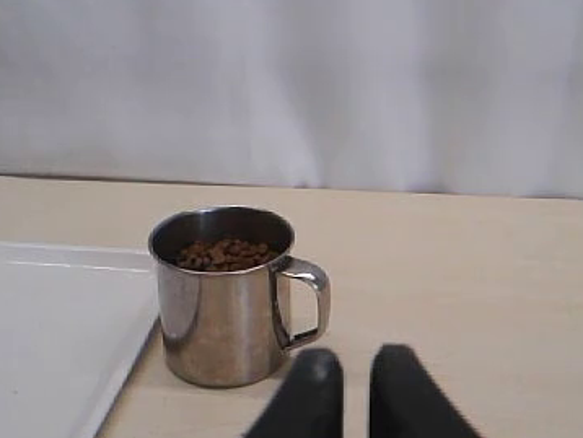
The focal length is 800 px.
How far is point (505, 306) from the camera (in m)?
0.555
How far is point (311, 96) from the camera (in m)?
0.695
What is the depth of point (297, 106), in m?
0.700
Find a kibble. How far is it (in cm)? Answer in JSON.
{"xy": [227, 254], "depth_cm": 49.7}
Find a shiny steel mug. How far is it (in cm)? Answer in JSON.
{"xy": [227, 336], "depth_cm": 44.9}
